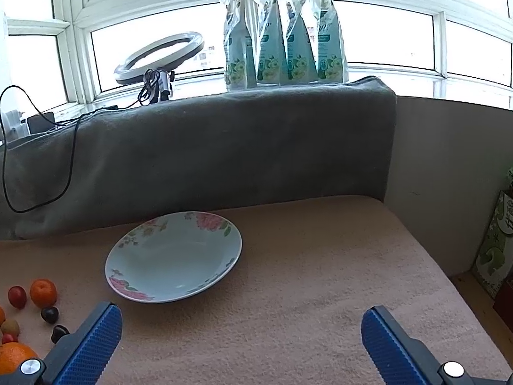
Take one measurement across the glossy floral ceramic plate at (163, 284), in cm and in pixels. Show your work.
Actual size: about 17.9 cm
Edge pixels: (106, 278), (241, 235)
Apparent size = sqrt((241 - 106)^2 + (278 - 235)^2) = 142 px
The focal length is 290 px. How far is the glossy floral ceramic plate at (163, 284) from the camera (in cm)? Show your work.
Depth = focal length * actual size / apparent size = 290 * 17.9 / 142 = 36.6 cm
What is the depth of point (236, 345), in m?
0.262
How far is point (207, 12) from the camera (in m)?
0.912
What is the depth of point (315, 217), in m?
0.421
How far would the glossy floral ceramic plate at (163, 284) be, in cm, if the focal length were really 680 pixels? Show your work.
Depth = focal length * actual size / apparent size = 680 * 17.9 / 142 = 85.7 cm
